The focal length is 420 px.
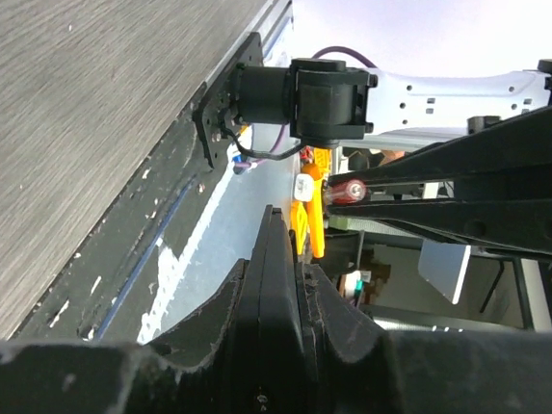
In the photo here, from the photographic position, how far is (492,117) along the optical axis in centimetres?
23.6

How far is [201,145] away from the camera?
41.4cm

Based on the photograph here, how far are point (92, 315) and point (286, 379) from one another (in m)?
0.244

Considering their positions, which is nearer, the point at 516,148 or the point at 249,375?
the point at 249,375

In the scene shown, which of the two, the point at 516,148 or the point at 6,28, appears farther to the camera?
the point at 6,28

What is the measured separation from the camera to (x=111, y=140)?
0.281m

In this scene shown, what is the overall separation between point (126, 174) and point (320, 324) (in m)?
0.252

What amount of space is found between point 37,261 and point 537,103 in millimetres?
459

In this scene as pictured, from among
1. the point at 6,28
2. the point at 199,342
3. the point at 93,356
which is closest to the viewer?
the point at 93,356

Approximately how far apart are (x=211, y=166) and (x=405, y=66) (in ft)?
1.483

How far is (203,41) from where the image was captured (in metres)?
0.400

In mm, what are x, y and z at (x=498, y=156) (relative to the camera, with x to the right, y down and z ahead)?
(96, -22, 177)

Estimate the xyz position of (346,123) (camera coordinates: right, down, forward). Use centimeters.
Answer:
(7.2, -8.5, 42.6)

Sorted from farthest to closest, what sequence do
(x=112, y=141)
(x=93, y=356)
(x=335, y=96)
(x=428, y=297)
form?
(x=428, y=297), (x=335, y=96), (x=112, y=141), (x=93, y=356)

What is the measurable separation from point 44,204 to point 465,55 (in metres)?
0.674

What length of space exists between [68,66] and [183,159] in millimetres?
155

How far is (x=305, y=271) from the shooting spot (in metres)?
0.123

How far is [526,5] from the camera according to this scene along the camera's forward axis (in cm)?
60.5

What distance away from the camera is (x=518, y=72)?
1.381 feet

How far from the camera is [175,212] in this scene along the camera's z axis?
1.225ft

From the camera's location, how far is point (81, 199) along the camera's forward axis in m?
0.258

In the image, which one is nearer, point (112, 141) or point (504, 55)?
point (112, 141)

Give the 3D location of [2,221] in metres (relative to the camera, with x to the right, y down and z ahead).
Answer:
(-0.133, 0.007, 0.205)
